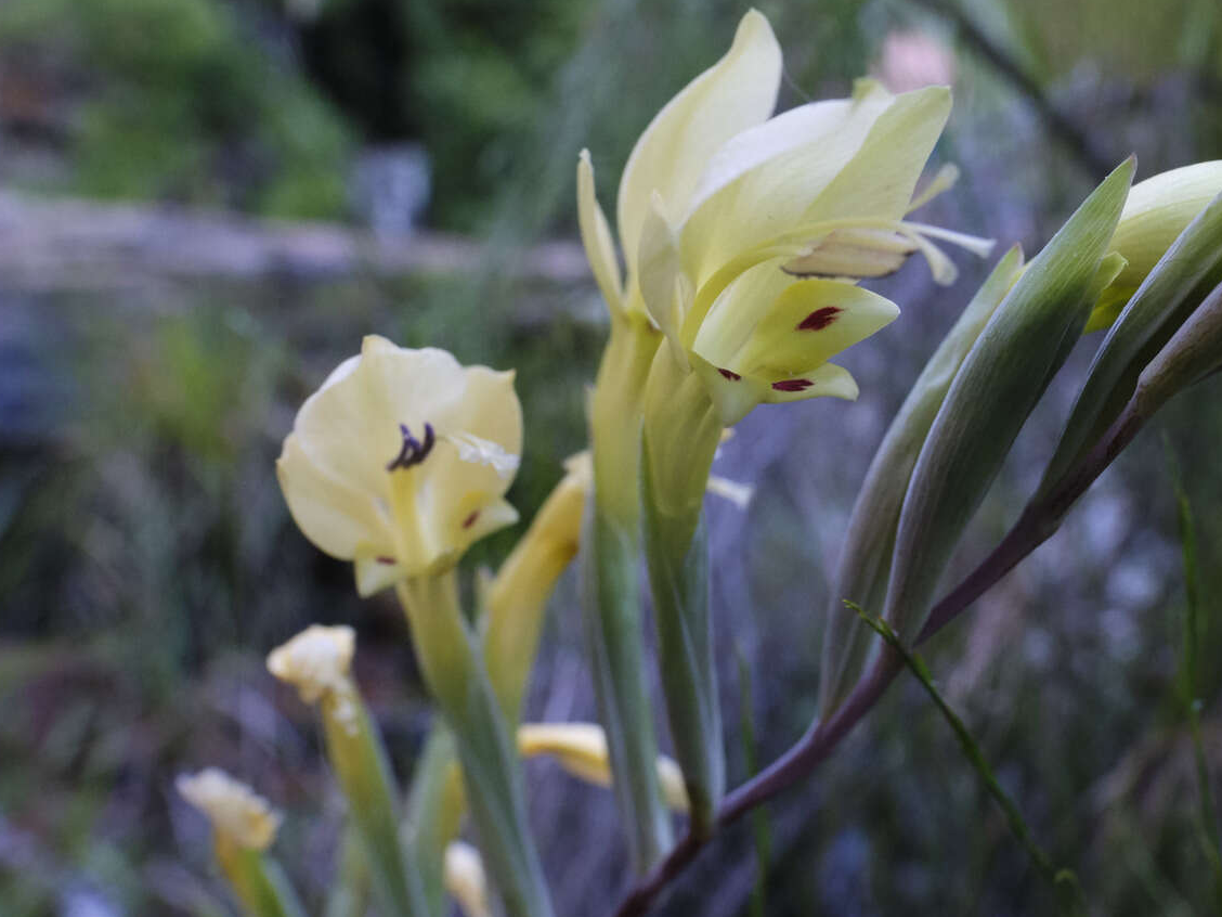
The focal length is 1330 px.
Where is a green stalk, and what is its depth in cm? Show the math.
Location: (622, 593)
Edge pixels: (613, 327), (640, 873)
Apparent size = sqrt((640 - 613)**2 + (873 - 327)**2) = 547 px
True size ~ 5.8 cm
Distance from the camera = focal length * true size / apparent size = 1330 * 5.8 / 547 = 14.1 cm
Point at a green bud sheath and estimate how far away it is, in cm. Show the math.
Location: (891, 495)
Edge pixels: (819, 713), (1011, 252)
Apparent size = sqrt((1011 - 819)**2 + (713 - 252)**2) = 499 px
True size ~ 4.6 cm
Distance from the camera = focal length * true size / apparent size = 1330 * 4.6 / 499 = 12.3 cm
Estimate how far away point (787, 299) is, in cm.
11.7
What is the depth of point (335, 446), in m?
0.13
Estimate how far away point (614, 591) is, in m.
0.14
